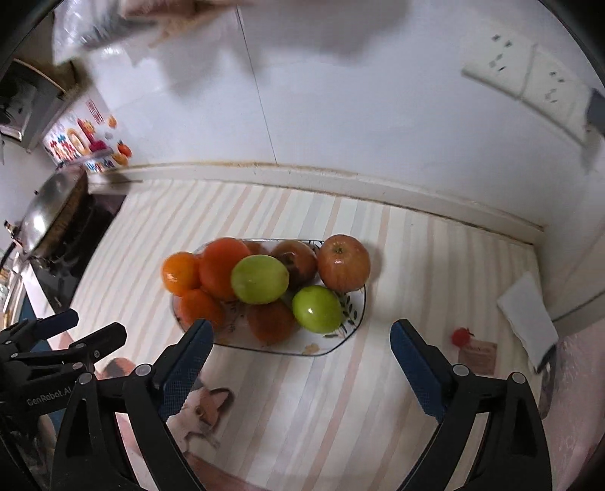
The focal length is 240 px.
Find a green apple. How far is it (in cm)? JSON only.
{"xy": [316, 307], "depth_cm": 25.4}
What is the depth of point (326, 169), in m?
0.378
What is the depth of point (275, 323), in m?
0.255
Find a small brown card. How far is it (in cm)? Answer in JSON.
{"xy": [477, 355], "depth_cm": 24.1}
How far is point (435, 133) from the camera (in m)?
0.249
